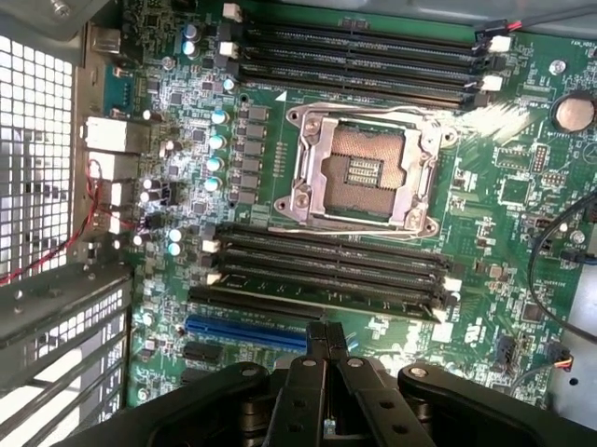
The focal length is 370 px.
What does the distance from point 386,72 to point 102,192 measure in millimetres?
188

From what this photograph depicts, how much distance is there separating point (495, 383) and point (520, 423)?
0.194 m

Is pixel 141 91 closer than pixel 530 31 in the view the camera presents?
No

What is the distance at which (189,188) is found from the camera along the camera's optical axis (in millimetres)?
238

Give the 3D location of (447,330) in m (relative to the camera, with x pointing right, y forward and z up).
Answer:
(0.097, 0.236, -0.066)

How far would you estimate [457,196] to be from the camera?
0.222 metres

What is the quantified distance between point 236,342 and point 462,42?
0.233m

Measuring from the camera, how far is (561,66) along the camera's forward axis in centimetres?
20.5

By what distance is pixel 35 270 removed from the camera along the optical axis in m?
0.190

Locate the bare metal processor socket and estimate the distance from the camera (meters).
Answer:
(364, 172), 0.224 meters

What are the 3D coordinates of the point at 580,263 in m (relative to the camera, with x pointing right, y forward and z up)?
(0.164, 0.210, -0.021)

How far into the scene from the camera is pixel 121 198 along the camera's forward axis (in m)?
0.231

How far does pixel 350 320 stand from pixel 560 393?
14.7cm

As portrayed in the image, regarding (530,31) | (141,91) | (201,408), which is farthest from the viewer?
(141,91)

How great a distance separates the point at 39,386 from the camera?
17.7 centimetres

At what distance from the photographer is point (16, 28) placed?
15.8cm

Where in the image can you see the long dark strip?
[252,299]

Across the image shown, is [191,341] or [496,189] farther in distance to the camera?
[191,341]

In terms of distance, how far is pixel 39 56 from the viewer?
172 mm
